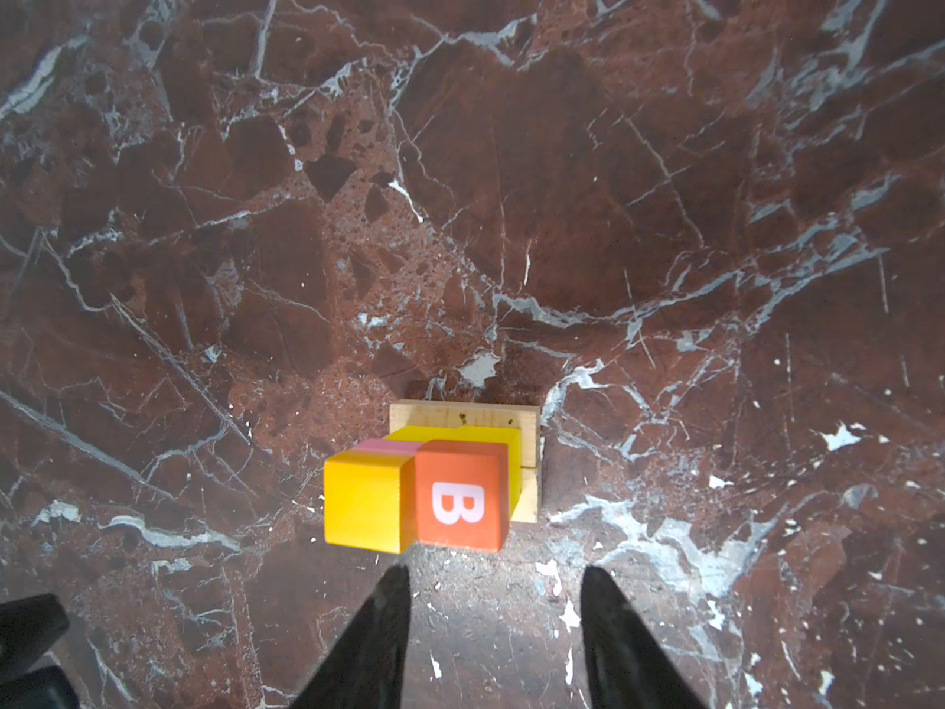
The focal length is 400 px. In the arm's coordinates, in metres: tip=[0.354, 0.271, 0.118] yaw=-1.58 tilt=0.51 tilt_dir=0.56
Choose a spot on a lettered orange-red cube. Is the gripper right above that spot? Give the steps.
Lettered orange-red cube: at (459, 468)
Where the gripper would land: (550, 456)
Error right in the image ≈ -0.019 m
Error up in the image ≈ 0.016 m (as if seen from straight overhead; perspective puts the point's pixel below the landing spot)
Image right, in the arm's axes = (cos(yaw), sin(yaw)) = (cos(-1.58), sin(-1.58)) = (-0.009, -1.000)
Image up, in the arm's axes = (-sin(yaw), cos(yaw)) = (1.000, -0.009)
Move = error right · image right + error up · image up = -0.019 · (-0.009, -1.000) + 0.016 · (1.000, -0.009) = (0.016, 0.019) m
Target = tip + move = (0.354, 0.271) + (0.016, 0.019) = (0.370, 0.290) m
Distance to move = √(0.016² + 0.019²) = 0.025 m
Lined up (within 0.02 m)? 0.025 ≥ 0.02, so no
